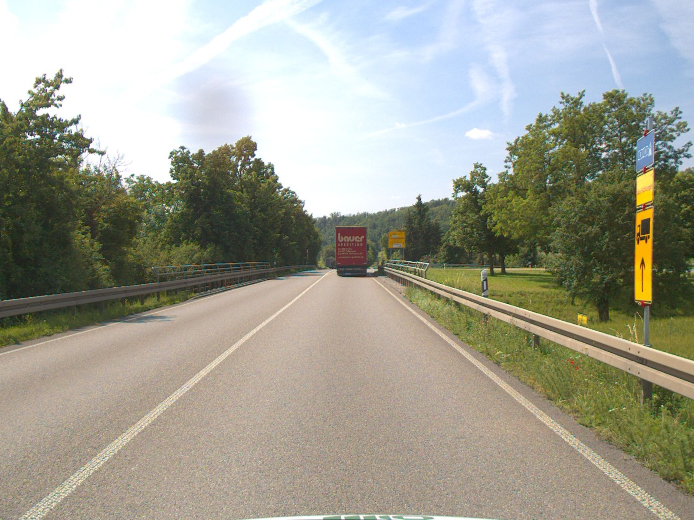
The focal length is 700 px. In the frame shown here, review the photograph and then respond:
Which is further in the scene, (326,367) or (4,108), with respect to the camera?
(4,108)

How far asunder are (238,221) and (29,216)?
1510 inches

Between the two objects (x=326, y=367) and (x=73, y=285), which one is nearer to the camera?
(x=326, y=367)

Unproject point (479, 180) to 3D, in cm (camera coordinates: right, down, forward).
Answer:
(1473, -835, 7754)

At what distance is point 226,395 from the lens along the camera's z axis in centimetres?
778

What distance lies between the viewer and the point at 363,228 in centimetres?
5609

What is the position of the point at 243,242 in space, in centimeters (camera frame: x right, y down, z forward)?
(-878, -142, 5909)

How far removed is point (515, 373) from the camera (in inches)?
375

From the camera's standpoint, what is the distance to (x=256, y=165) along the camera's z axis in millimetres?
67306

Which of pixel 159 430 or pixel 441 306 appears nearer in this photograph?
pixel 159 430

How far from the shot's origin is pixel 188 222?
187ft

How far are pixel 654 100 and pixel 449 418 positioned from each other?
212 ft

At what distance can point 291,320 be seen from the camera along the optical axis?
1760 centimetres

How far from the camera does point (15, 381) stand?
8872 mm

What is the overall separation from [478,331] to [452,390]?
6.88 metres

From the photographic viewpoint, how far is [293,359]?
10702 mm

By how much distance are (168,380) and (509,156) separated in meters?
61.2

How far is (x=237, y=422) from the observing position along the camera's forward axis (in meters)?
6.63

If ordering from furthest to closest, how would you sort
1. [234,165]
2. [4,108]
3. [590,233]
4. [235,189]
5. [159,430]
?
[235,189]
[234,165]
[590,233]
[4,108]
[159,430]

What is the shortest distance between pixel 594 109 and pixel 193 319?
5039cm

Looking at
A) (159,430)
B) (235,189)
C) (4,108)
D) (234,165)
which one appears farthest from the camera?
(235,189)

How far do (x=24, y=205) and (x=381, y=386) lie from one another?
16.2 m

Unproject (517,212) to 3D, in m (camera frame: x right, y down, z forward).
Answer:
(14.58, -3.90, 60.10)
